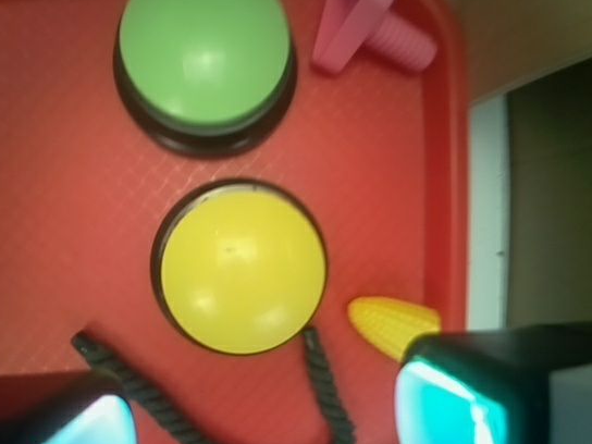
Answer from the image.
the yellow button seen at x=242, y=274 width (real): 0.07m
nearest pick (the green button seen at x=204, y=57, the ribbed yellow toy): The green button
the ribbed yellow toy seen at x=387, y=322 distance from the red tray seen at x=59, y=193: 0.17m
